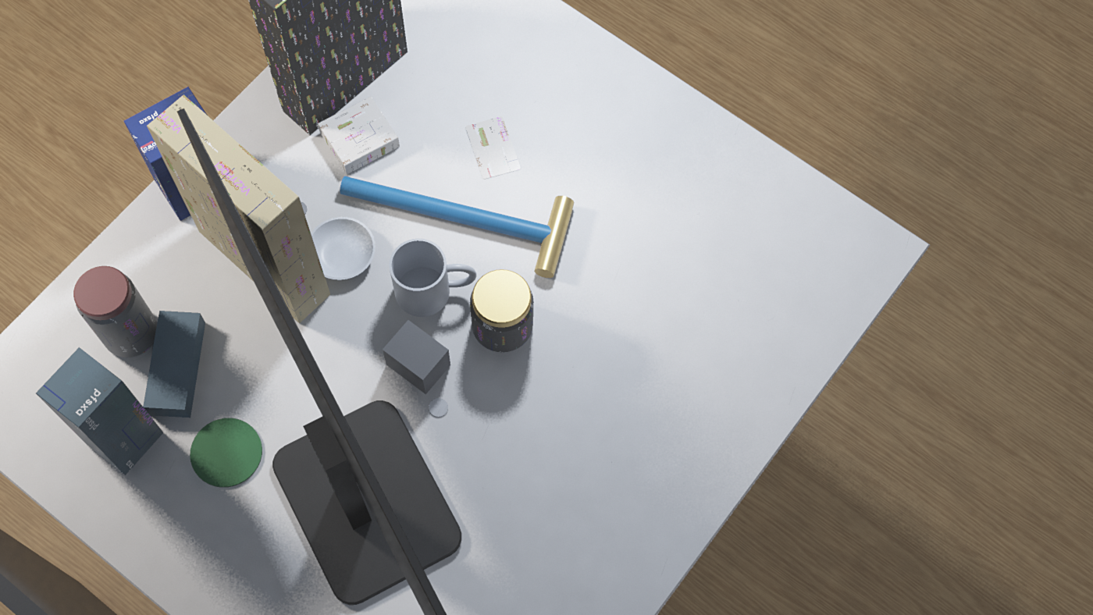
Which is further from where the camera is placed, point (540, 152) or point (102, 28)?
point (102, 28)

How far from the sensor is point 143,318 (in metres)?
1.737

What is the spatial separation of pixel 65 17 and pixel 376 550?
5.874 feet

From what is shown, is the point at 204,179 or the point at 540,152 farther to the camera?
the point at 540,152

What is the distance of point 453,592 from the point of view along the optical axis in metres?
1.691

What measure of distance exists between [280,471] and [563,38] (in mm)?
727

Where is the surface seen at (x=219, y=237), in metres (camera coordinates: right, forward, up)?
(-0.415, 1.782, 0.089)

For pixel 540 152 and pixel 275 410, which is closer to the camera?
pixel 275 410

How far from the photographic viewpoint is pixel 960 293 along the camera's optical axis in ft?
9.182

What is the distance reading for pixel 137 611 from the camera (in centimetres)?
253.3

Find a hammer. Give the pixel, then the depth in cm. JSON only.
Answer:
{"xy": [475, 217], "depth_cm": 185.3}

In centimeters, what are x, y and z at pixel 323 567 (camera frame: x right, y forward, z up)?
(-26.8, 169.0, -31.3)

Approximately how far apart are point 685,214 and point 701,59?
1.183 meters

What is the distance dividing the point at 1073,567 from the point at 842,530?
429 millimetres

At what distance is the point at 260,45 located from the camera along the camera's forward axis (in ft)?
9.789

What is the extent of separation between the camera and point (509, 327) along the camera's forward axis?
5.688 feet

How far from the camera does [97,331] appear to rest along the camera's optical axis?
1712mm

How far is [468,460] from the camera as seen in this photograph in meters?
1.754
